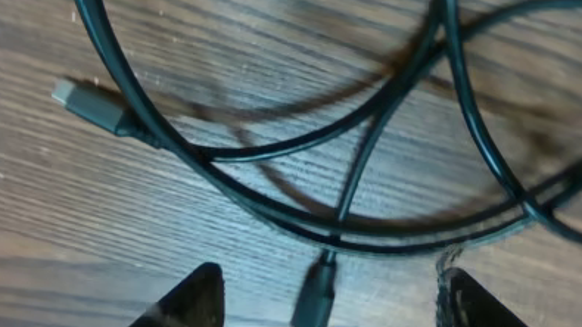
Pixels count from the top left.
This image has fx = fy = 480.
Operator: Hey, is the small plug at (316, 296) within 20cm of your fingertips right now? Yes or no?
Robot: Yes.
